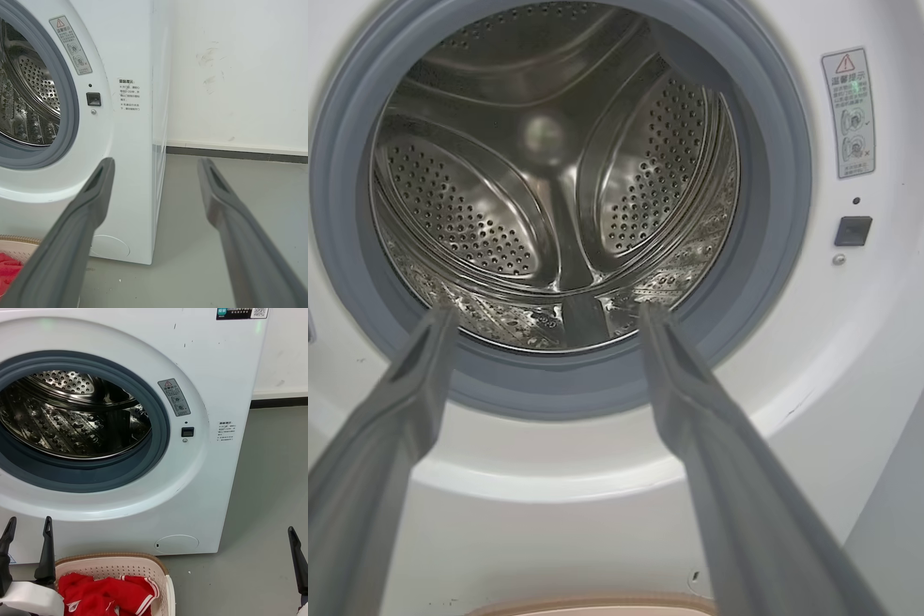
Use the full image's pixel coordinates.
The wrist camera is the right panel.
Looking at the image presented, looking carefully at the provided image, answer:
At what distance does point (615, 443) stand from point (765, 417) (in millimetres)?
134

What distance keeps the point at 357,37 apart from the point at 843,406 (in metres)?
0.449

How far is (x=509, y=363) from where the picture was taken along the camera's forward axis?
1.427ft

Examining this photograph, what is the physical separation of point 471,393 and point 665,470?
0.630 feet

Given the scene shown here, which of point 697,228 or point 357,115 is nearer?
point 357,115

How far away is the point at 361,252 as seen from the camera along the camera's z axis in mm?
307

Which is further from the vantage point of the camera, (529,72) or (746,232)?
(529,72)

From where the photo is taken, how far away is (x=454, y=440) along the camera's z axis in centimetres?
40.5

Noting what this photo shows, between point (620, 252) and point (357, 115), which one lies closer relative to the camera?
point (357, 115)

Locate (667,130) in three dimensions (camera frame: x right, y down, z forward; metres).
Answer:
(0.074, -0.262, 0.688)

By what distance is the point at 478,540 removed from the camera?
0.448m

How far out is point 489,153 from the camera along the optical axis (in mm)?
644

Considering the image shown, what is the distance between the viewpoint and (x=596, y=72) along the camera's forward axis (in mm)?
616

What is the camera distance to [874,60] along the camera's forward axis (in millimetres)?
294

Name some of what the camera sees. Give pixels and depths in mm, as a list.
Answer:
- drum (550, 182): 683 mm

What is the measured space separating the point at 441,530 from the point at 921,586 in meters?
0.600

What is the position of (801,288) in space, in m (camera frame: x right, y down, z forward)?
(0.141, -0.016, 0.376)

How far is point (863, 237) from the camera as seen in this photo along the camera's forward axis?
35.9 centimetres
